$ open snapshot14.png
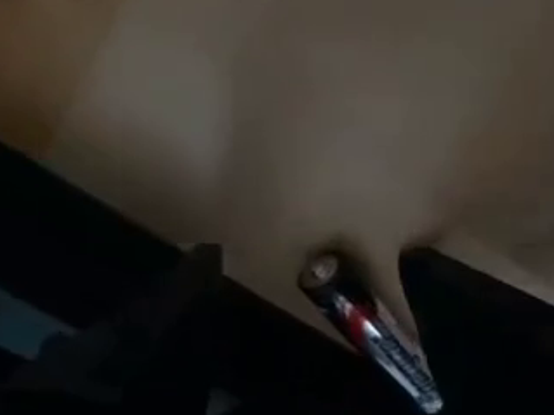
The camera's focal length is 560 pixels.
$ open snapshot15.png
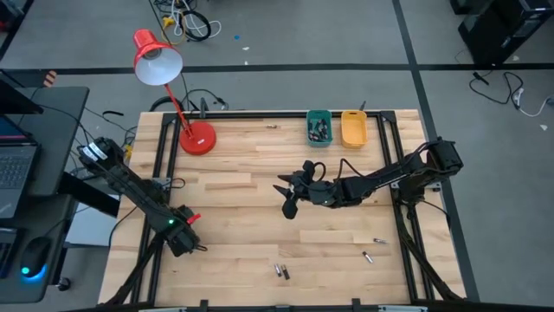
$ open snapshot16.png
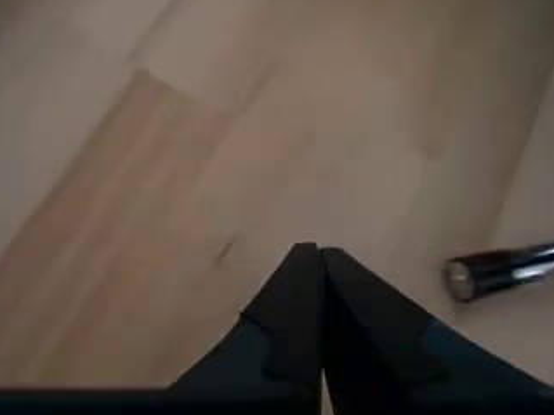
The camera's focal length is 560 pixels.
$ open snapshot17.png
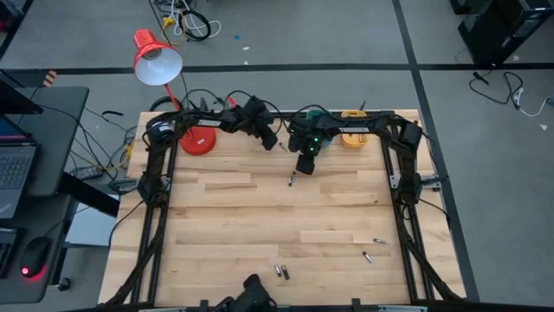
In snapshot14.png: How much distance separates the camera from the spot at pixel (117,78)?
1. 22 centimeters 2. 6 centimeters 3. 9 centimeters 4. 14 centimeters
3
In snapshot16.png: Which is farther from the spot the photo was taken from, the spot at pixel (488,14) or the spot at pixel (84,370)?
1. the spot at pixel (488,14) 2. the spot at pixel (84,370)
1
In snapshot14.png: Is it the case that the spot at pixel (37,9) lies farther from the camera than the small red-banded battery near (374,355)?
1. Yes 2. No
2
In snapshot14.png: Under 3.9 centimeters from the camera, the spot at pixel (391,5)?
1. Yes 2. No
2
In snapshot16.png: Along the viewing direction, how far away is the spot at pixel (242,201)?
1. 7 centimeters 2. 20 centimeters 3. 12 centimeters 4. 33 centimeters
3
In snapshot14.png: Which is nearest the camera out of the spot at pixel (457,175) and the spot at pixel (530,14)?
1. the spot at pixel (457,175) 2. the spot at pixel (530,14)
2
